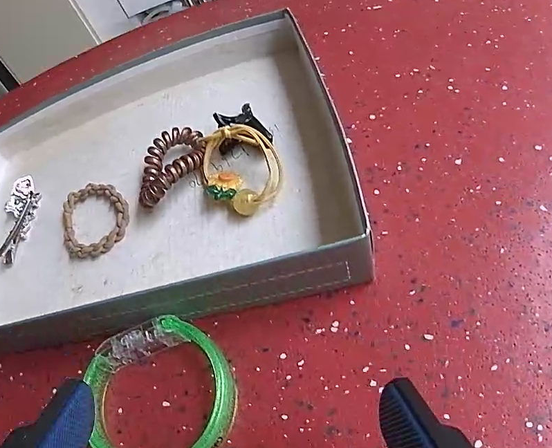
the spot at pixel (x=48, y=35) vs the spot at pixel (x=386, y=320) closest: the spot at pixel (x=386, y=320)
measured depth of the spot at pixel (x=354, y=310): 18.1 centimeters
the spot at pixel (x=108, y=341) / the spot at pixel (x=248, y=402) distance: 7.3 centimeters
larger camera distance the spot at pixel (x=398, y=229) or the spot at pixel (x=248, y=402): the spot at pixel (x=398, y=229)
